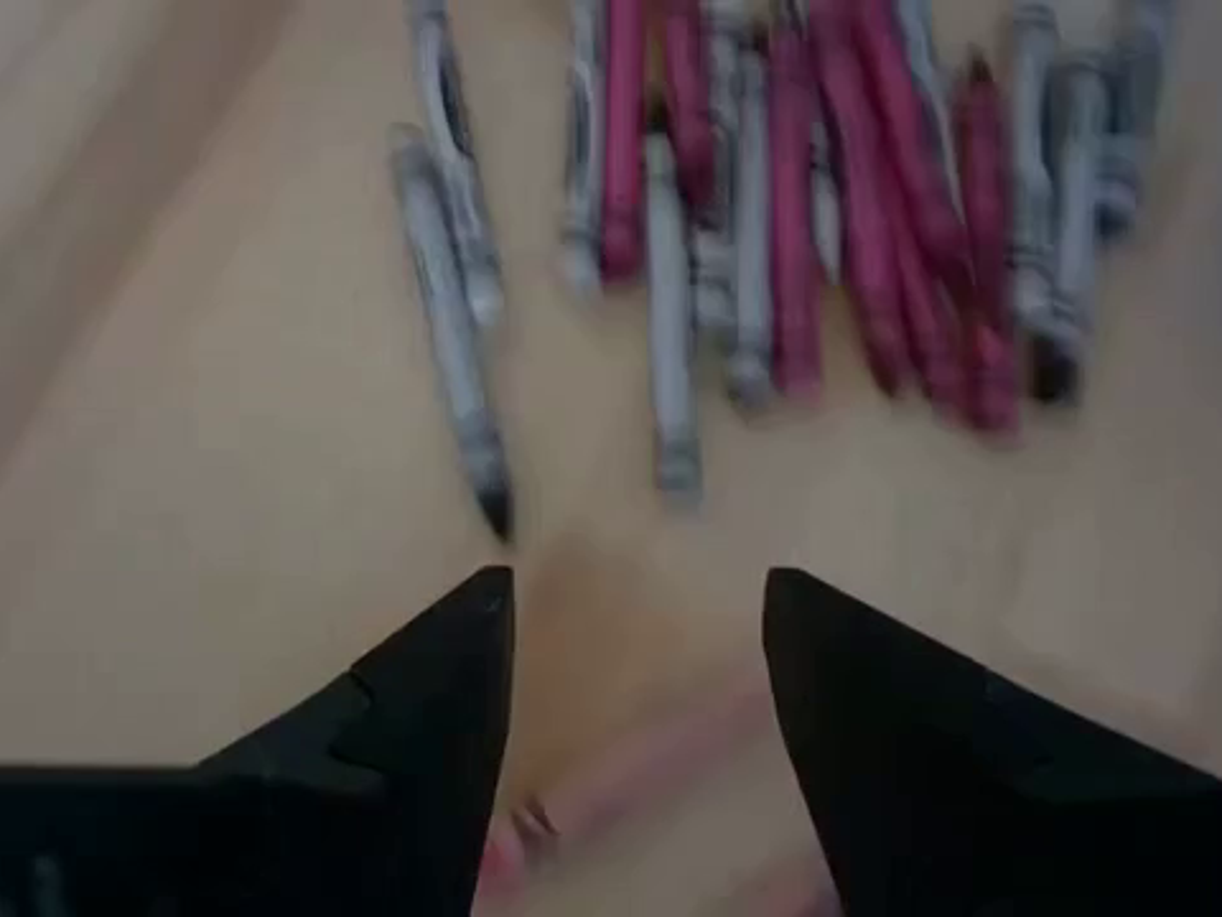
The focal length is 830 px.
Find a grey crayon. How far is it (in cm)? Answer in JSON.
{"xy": [663, 207], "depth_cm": 17.9}
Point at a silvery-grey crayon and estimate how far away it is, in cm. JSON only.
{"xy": [454, 340], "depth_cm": 17.6}
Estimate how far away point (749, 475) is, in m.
0.176
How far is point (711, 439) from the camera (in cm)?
17.7
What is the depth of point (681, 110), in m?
0.180
